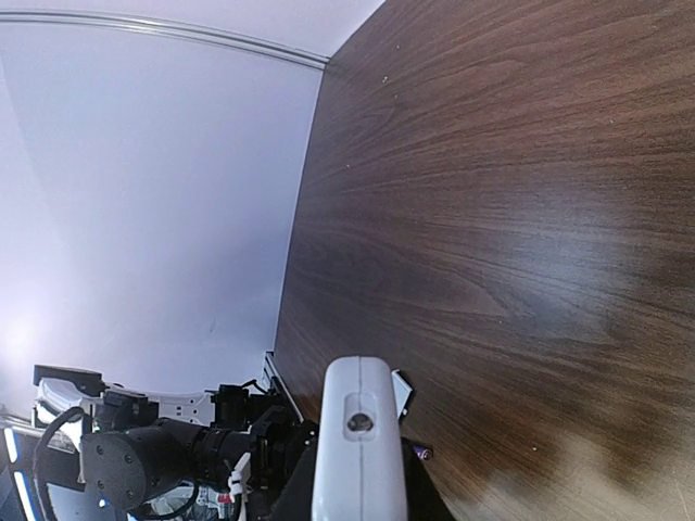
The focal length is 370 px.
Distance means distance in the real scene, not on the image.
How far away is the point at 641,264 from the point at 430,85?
0.934 ft

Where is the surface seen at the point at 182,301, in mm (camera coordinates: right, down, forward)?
(-381, 96, 766)

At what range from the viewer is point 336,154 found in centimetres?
59.4

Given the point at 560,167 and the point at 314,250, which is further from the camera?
the point at 314,250

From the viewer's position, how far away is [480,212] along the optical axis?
26.7 cm

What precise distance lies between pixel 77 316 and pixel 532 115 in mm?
901

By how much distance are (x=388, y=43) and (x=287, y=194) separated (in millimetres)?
447

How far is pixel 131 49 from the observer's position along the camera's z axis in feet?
2.127

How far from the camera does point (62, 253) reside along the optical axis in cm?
64.3

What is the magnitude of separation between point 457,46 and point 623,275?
0.273 meters

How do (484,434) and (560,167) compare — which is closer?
(560,167)

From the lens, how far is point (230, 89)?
75.7cm

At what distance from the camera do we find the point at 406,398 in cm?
31.0

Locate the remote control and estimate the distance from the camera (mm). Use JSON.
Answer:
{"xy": [355, 433], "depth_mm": 69}

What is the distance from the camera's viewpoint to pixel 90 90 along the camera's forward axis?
62.5cm

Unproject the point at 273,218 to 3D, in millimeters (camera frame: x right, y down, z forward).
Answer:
(-181, -90, 826)

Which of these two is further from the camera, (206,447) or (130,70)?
(130,70)

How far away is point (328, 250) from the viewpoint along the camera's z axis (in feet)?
1.843
